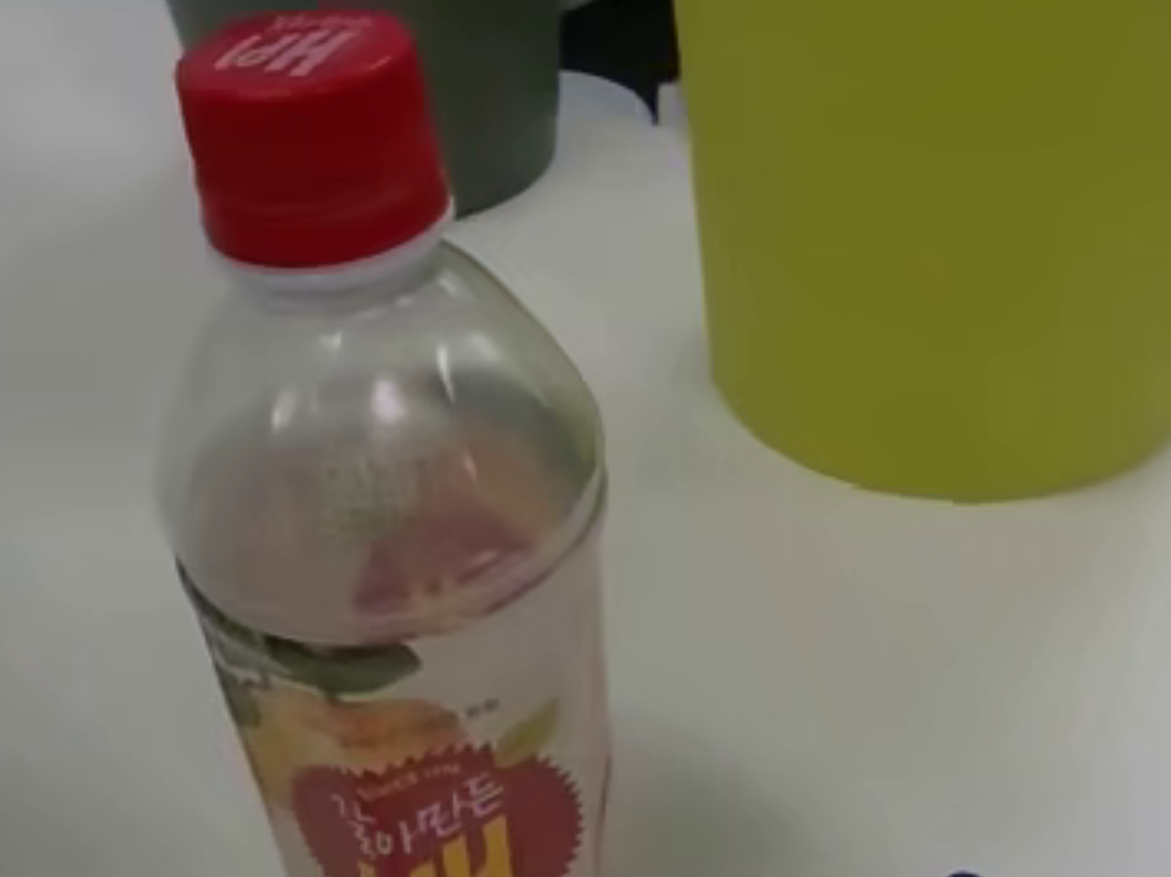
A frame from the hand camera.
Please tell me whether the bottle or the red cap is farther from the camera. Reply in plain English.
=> The more distant is the bottle.
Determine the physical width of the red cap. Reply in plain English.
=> I'd say 29 millimeters.
